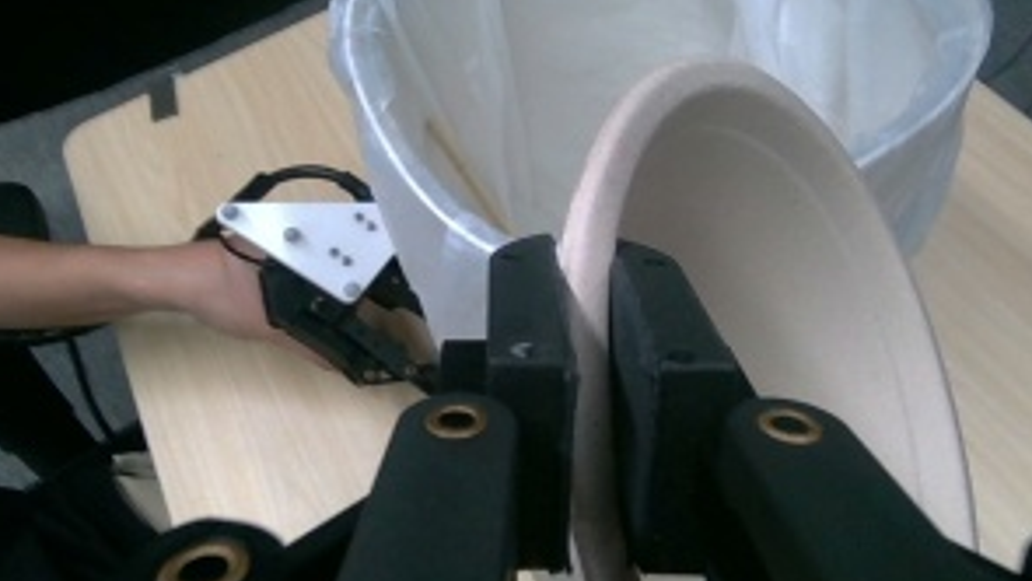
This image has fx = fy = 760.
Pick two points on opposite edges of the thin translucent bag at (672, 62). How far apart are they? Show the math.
Physical size: about 20.7 cm
Edges: (359, 121), (988, 3)
Apparent size = sqrt((988 - 359)^2 + (121 - 3)^2) = 640 px
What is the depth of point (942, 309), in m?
0.45
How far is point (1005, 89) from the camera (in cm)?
136.6
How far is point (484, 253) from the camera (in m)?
0.22
